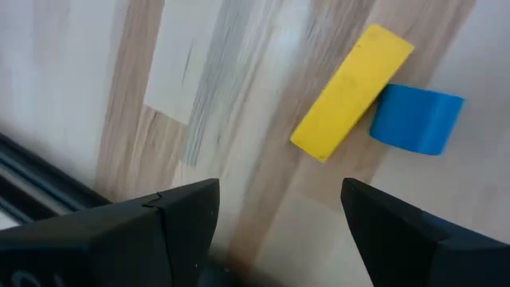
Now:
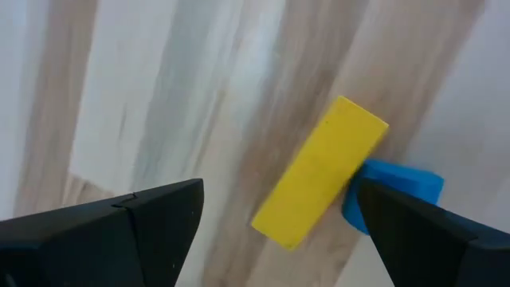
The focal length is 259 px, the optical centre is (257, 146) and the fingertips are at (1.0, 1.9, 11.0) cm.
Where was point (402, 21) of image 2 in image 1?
out of view
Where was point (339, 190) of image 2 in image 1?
[364, 110]
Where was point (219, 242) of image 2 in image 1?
[262, 160]
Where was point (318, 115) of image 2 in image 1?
[352, 46]
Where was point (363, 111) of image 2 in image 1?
[392, 35]
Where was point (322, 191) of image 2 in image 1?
[349, 111]
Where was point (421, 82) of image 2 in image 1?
[451, 9]
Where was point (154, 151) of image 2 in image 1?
[212, 81]
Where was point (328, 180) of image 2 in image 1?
[357, 97]
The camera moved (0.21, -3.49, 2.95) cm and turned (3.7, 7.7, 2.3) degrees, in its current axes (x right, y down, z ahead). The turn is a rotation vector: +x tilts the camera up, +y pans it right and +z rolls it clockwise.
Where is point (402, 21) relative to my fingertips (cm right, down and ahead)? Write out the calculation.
In image 1: out of view, so can't triangulate
Depth ≈ 11.4 cm
Right of the camera ≈ 6.5 cm
Down from the camera ≈ -5.6 cm
Offset = (right, down, depth) - fingertips = (6.5, -5.6, 11.4) - (1.0, 1.9, 11.0) = (5.5, -7.5, 0.4) cm
Between the fingers? no
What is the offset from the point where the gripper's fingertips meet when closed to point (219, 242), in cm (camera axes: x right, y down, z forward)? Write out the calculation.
In image 1: (262, 160)
Lens distortion: small
With the camera's turn undone = (262, 160) rotated by (-3.7, -7.7, -2.3) degrees = (228, 178)
Disparity in y = 178 - 242 = -64 px
Pixels from centre = 178 - 146 = 32 px
Depth = (focal length × move down - pixels from centre × move ahead) / disparity = (259 × (-3.49) - 32 × 2.95) / (-64) = (-903.91 - 94.4) / (-64) = -998.31 / (-64) = 15.6 cm
Right of the camera = (x - centre x) × depth / focal length = (219 - 257) × 15.6 / 259 = -2.3 cm
Down from the camera = (y - centre y) × depth / focal length = (242 - 146) × 15.6 / 259 = 5.8 cm
Offset = (right, down, depth) - fingertips = (-2.3, 5.8, 15.6) - (1.0, 1.9, 11.0) = (-3.3, 3.9, 4.6) cm
Between the fingers? no
